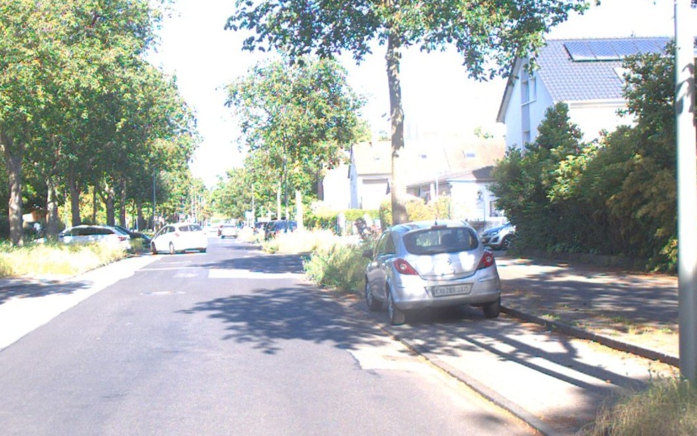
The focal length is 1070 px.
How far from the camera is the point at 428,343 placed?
13.9 m

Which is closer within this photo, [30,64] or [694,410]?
[694,410]

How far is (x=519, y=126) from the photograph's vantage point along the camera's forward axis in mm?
60260

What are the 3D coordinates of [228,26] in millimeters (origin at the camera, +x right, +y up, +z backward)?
(-2735, 4173, -24485)

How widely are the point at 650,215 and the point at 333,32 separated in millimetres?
8040

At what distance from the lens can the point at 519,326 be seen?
15104 mm

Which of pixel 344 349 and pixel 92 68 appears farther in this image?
pixel 92 68

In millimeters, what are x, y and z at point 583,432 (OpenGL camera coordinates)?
(1725, -1501, -8050)

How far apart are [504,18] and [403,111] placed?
118 inches

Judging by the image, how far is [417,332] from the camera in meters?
15.2

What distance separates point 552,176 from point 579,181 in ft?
15.3

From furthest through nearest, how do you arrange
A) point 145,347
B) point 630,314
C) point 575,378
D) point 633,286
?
1. point 633,286
2. point 630,314
3. point 145,347
4. point 575,378

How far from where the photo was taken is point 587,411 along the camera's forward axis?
8.81 metres

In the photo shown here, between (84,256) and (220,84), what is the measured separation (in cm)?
1677

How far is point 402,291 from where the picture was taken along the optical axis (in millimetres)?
16121

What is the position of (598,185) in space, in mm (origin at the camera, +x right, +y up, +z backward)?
(5843, 729, -25696)

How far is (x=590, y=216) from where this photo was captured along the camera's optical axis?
93.0 ft

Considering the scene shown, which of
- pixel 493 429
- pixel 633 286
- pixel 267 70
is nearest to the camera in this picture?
pixel 493 429

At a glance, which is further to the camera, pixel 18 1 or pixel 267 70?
pixel 267 70

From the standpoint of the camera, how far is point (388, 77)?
23381 millimetres

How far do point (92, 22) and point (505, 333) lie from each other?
100 feet

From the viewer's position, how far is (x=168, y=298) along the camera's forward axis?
21.1 m

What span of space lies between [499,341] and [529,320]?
86.3 inches
